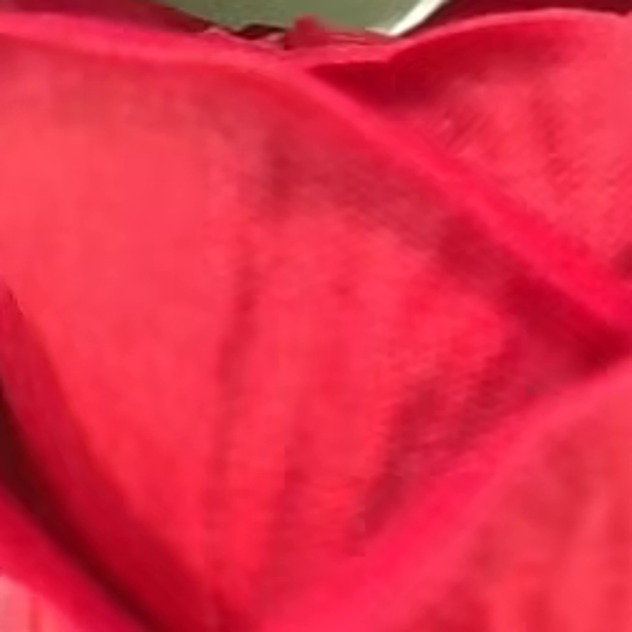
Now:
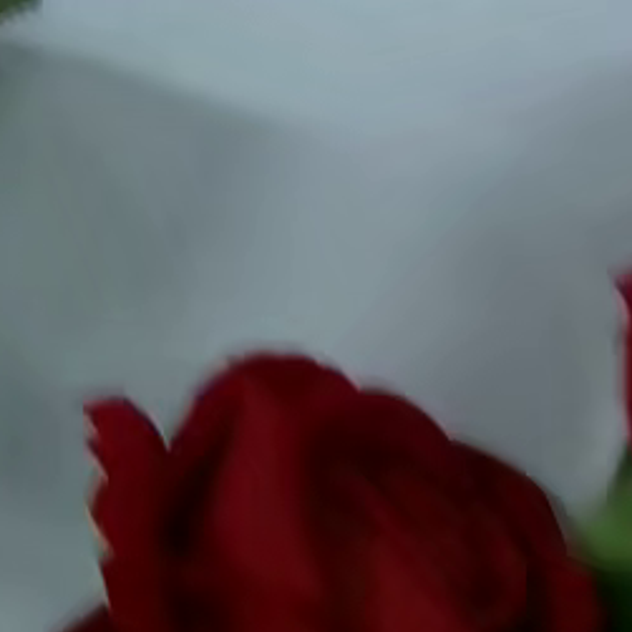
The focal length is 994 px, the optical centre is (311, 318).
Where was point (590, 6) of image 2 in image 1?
out of view
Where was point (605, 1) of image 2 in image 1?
out of view
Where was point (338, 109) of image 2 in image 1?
out of view
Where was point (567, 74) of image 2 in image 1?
out of view
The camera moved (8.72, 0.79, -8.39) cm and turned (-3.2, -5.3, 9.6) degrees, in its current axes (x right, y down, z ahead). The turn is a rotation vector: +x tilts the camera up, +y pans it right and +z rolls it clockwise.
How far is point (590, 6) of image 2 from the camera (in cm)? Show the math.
Match in image 1: out of view, so can't triangulate
Estimated depth ≈ 15.8 cm
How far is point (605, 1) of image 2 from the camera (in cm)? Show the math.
Match in image 1: out of view, so can't triangulate
Estimated depth ≈ 15.7 cm
